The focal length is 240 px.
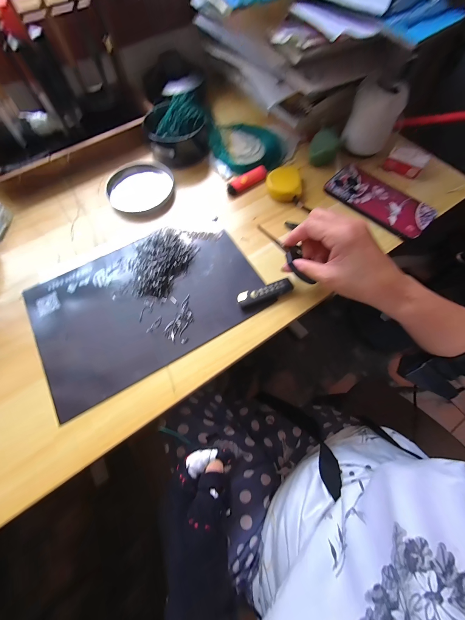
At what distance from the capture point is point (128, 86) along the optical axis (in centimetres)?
47.7

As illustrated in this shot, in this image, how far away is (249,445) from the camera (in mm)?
479

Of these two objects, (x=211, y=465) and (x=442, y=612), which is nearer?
(x=442, y=612)

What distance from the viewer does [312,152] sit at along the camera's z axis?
0.416 meters

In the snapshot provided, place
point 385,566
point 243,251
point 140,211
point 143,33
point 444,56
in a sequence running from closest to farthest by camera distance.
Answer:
point 385,566 < point 243,251 < point 140,211 < point 143,33 < point 444,56

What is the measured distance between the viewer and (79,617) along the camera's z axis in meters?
0.813

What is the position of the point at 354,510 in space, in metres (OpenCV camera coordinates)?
(0.142, 0.233, 0.281)

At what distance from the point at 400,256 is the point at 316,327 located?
746 mm

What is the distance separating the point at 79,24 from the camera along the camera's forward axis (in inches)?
14.67

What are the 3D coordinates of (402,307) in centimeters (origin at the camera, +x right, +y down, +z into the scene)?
(17.9, -0.3, 25.5)

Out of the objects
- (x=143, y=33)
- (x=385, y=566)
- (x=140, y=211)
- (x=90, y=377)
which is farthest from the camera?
(x=143, y=33)

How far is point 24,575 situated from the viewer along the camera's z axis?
2.712 feet

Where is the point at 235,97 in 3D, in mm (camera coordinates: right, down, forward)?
(6, -469, 535)

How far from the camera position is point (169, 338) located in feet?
1.029

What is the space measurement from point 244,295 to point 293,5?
37.5 centimetres

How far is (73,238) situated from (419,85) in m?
1.338

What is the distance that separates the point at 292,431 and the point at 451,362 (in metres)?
0.304

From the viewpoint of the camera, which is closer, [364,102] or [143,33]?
[364,102]

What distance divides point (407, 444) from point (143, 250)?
0.553 m

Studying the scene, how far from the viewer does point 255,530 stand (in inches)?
15.77

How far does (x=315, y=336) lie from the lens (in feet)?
3.730

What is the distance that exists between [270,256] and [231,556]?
0.489 metres

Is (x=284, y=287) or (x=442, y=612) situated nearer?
(x=442, y=612)
